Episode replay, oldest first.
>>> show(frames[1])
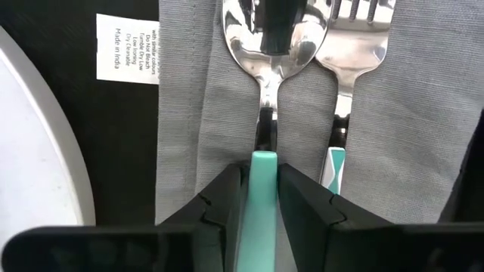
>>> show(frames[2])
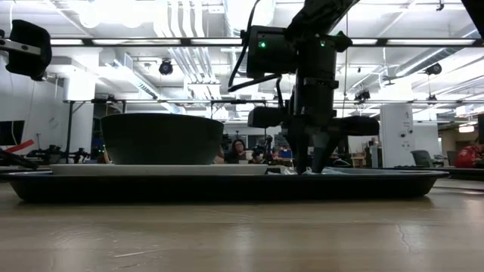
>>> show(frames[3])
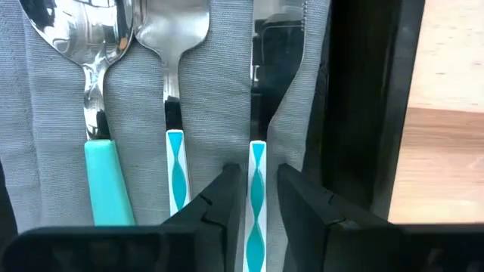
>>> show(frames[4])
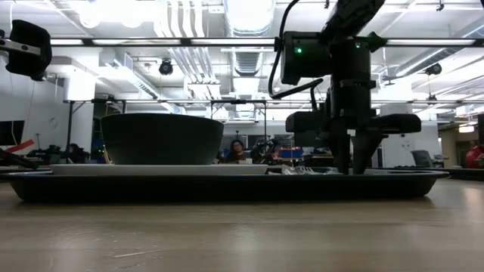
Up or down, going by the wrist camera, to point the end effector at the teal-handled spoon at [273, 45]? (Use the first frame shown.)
Up.

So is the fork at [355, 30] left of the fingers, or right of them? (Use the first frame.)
Right.

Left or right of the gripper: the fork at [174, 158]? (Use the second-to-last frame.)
Left.

